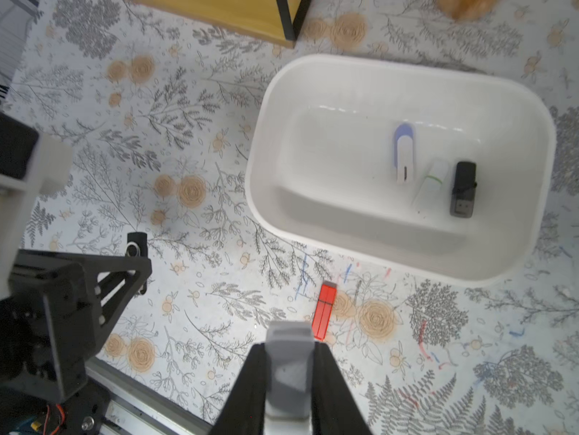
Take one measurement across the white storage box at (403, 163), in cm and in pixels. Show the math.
Real size ≈ 24.8 cm
Endpoints: (255, 129), (547, 197)
Apparent size = √((547 - 255)² + (197 - 129)²) = 300 px
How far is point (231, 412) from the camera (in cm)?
6.2
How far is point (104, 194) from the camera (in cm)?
33.5
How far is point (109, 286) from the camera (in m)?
0.20
